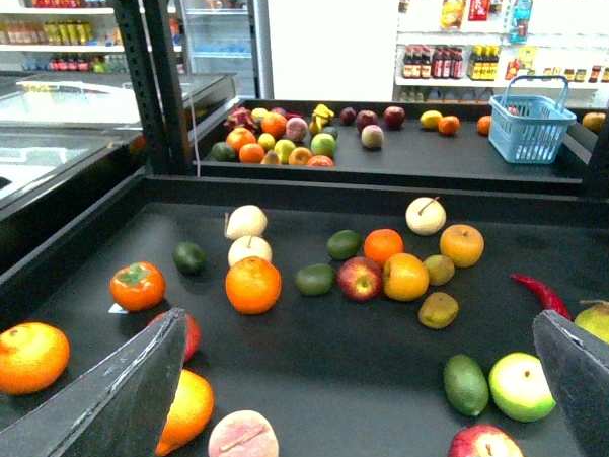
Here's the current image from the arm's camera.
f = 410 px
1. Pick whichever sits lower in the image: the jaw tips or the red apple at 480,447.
The red apple at 480,447 is lower in the image.
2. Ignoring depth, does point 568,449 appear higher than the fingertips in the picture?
No.
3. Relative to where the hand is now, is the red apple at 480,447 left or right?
Right, as far as I can tell.
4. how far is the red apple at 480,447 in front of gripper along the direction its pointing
188 mm.
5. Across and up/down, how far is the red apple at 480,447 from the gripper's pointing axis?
The gripper should go 163 mm to the right and 353 mm down.
